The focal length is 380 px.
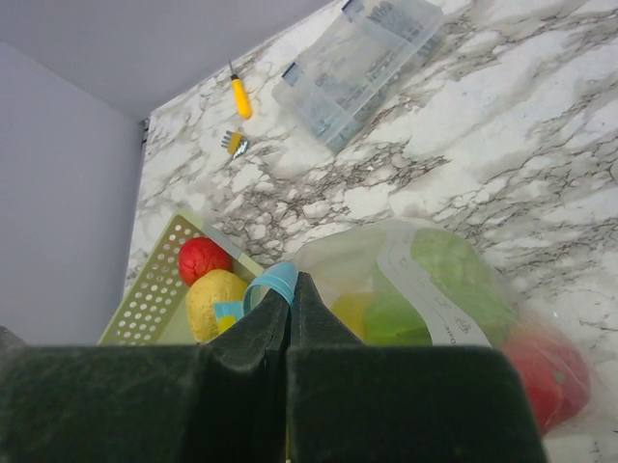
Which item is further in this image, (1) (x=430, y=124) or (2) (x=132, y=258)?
(2) (x=132, y=258)

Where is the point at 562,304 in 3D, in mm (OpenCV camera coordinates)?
(208, 59, 310)

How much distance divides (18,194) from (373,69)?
0.570 meters

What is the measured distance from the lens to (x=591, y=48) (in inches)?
14.20

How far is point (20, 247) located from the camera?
1.887ft

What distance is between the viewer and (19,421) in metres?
0.030

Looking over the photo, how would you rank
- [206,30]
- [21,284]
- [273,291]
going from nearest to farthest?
1. [273,291]
2. [21,284]
3. [206,30]

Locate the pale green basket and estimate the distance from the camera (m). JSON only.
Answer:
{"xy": [154, 289], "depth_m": 0.516}

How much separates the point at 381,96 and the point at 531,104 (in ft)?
0.542

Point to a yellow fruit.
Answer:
(215, 299)

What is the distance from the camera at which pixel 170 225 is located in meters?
0.491

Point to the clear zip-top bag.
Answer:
[435,289]

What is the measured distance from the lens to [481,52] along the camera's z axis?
0.422 metres

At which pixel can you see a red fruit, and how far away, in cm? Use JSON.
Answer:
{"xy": [201, 258], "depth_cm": 47.4}

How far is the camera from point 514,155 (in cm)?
36.8

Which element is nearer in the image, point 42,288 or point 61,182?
point 42,288

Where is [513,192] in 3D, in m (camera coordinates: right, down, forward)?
(0.192, -0.039, 0.358)

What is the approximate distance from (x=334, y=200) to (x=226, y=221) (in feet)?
0.591

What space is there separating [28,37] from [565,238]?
817 millimetres

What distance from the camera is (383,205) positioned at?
427mm

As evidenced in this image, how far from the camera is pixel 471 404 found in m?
0.031
